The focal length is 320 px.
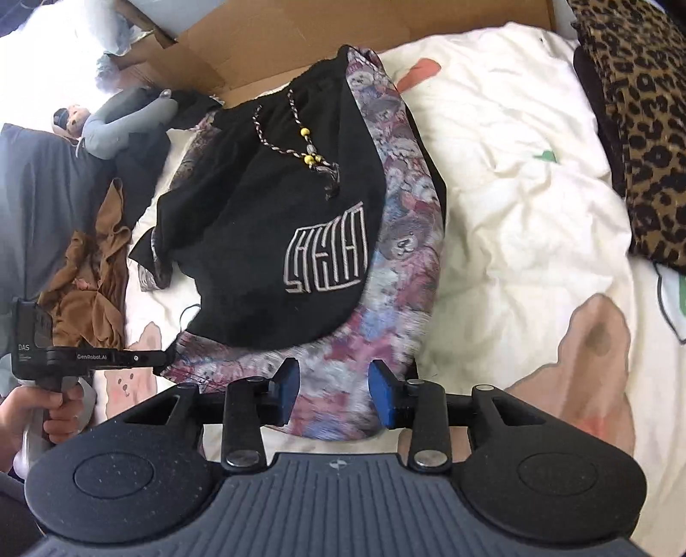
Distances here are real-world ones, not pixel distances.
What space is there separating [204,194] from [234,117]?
20.3cm

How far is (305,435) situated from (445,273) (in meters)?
0.184

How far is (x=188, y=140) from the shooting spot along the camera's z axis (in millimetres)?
600

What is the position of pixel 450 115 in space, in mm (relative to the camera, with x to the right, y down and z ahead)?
(128, -201, 313)

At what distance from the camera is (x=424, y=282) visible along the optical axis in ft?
0.740

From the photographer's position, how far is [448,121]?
312 millimetres

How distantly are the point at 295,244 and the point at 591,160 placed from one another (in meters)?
0.317

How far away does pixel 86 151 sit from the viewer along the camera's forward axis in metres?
0.582

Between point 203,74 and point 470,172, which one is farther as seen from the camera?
point 203,74

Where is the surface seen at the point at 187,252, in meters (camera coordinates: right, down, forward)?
(-0.219, -0.053, 0.421)

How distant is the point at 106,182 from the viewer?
0.635 meters

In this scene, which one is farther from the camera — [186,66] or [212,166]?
[186,66]

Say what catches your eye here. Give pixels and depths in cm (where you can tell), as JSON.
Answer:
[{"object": "logo", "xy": [328, 251], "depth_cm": 30.6}, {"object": "shorts", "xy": [266, 206], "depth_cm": 37.7}, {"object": "teddy-bear panel", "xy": [407, 240]}, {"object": "leopard-print cloth", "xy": [643, 129]}, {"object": "tan garment", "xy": [92, 279], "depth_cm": 61.3}, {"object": "quilt", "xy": [515, 180], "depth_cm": 24.5}]

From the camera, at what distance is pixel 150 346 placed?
0.452 metres

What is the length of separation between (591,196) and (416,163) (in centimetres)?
15.8

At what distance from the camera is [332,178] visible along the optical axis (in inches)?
13.60

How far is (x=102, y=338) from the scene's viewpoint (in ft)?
1.641

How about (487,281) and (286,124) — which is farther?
(286,124)
